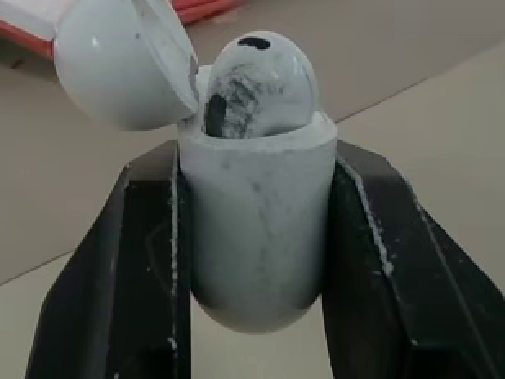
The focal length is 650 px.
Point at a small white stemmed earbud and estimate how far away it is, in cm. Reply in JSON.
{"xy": [260, 95], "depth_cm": 7.8}
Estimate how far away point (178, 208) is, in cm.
7.5
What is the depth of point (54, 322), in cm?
6.4
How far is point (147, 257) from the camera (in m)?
0.067
